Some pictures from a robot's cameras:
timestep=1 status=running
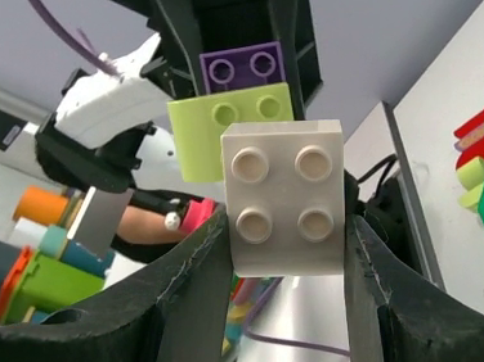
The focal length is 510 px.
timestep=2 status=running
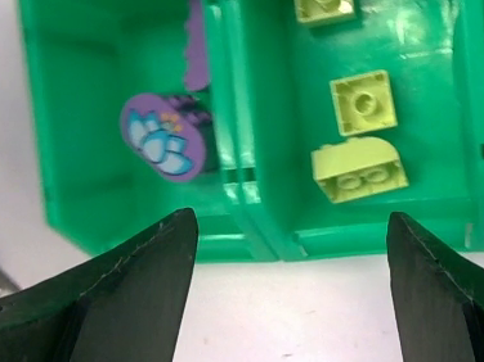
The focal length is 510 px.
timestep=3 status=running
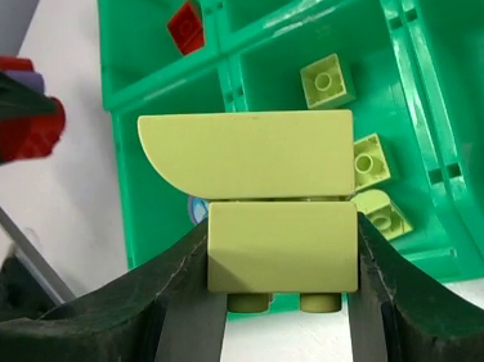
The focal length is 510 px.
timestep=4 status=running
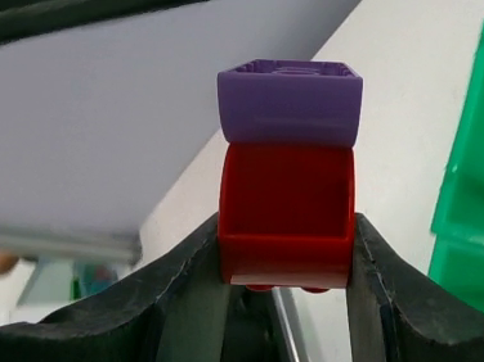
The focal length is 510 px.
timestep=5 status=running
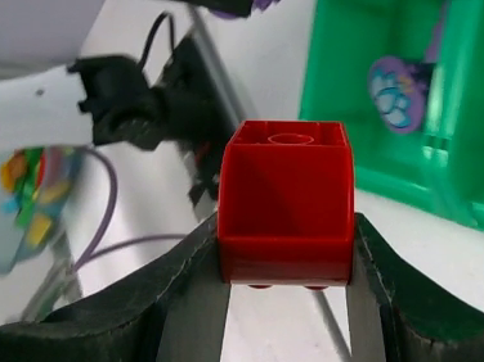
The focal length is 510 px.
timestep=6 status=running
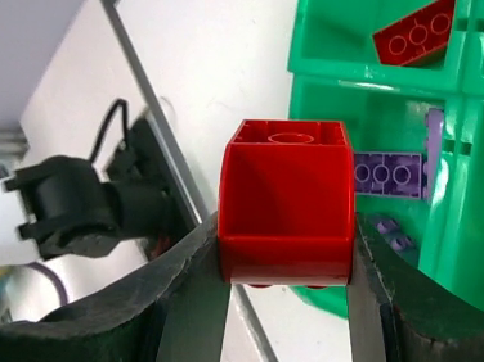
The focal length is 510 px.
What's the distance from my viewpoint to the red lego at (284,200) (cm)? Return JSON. {"answer_cm": 12.3}
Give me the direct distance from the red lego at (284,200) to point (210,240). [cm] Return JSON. {"answer_cm": 2.0}
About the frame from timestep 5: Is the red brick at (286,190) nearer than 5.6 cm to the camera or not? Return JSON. {"answer": false}
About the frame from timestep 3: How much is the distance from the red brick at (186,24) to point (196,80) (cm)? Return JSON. {"answer_cm": 10.6}
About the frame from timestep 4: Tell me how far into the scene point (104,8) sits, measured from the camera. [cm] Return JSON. {"answer_cm": 7.9}
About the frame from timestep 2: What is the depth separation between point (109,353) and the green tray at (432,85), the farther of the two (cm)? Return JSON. {"answer_cm": 18.9}
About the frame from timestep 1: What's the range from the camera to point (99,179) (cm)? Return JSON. {"answer_cm": 59.1}
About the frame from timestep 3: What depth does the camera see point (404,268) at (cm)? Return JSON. {"answer_cm": 9.6}
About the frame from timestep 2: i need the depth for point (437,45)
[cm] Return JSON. {"answer_cm": 27.9}
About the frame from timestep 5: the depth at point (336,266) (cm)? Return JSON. {"answer_cm": 12.0}
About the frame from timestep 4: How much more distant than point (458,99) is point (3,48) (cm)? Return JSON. {"answer_cm": 15.2}
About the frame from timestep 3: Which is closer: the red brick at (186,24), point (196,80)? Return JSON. {"answer": "point (196,80)"}
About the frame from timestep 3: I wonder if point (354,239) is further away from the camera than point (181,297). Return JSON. {"answer": true}
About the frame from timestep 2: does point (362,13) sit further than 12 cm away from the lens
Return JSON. {"answer": true}
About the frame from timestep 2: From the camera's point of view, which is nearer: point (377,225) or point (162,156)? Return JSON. {"answer": "point (377,225)"}
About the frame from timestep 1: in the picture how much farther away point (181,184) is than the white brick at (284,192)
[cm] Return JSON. {"answer_cm": 46.8}
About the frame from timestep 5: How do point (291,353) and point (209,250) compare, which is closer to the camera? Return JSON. {"answer": "point (209,250)"}
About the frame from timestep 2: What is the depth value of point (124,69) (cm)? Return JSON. {"answer_cm": 35.5}
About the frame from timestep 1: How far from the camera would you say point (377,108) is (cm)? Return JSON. {"answer_cm": 84.3}
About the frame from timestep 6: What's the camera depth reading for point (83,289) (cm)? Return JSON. {"answer_cm": 72.2}
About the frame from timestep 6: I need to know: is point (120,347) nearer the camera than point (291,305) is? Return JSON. {"answer": true}
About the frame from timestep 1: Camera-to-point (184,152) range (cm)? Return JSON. {"answer_cm": 19.4}
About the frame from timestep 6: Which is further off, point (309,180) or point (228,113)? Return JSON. {"answer": "point (228,113)"}
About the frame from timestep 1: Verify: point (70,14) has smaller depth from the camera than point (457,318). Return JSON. {"answer": false}
